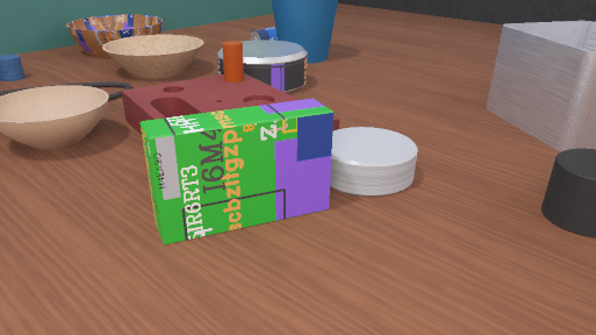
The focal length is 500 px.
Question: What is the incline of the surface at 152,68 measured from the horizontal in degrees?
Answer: 49

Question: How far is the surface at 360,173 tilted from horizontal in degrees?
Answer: 90

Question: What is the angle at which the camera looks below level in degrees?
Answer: 25

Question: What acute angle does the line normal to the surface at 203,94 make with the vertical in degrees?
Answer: 0

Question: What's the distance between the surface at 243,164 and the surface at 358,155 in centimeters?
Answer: 8

